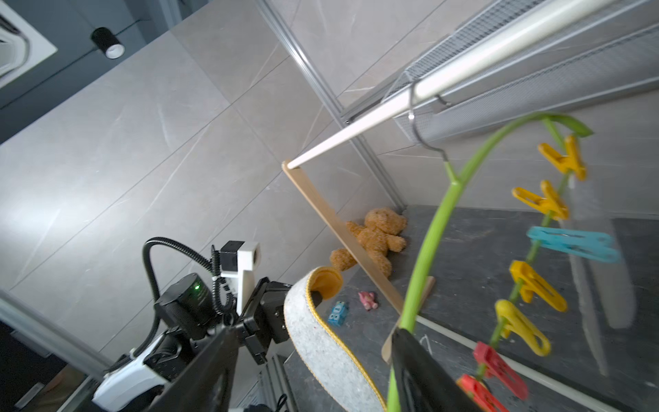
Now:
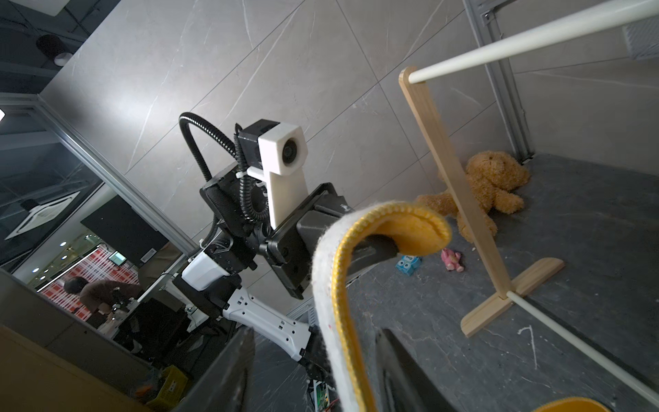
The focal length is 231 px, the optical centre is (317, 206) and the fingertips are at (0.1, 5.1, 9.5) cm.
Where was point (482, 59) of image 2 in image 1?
[325, 149]
